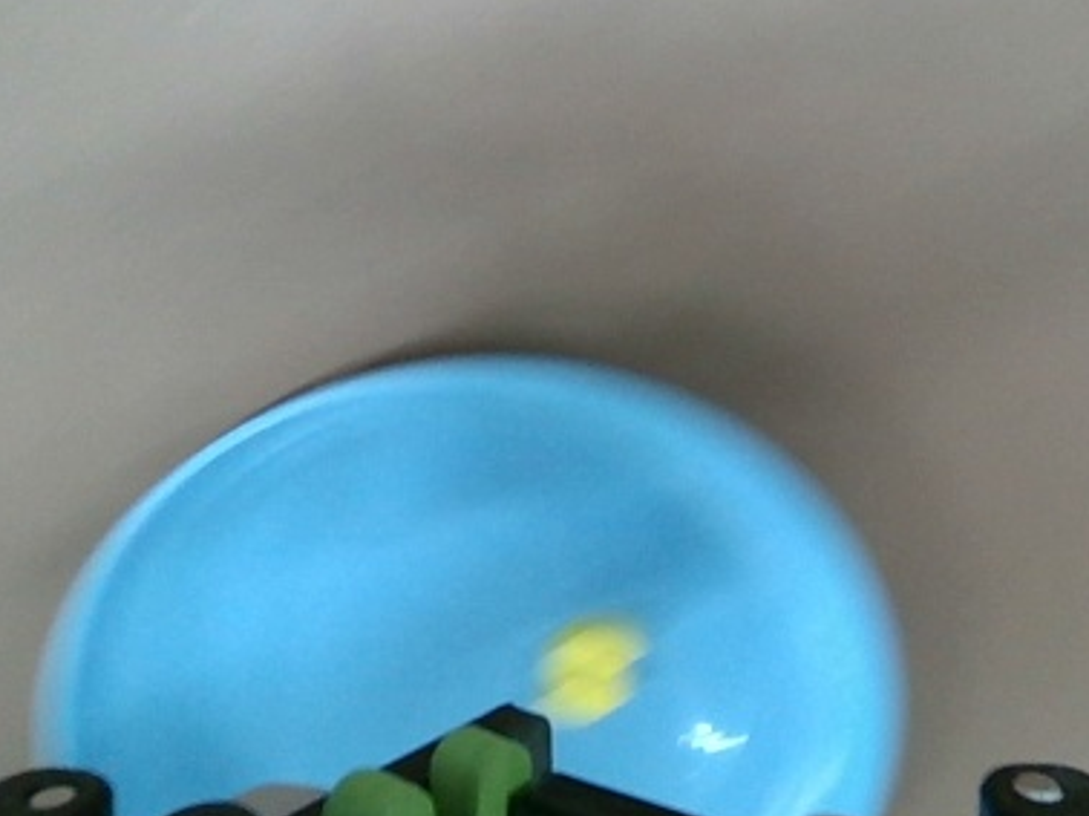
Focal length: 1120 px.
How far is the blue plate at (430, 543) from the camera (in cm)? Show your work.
True size ≈ 18.2 cm
Opposite edges: (75, 583), (881, 598)
Apparent size = √((881 - 75)² + (598 - 583)²) = 806 px
Distance = focal length · true size / apparent size = 1120 · 18.2 / 806 = 25.3 cm
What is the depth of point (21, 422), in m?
0.260
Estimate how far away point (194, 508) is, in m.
0.250
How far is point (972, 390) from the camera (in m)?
0.272
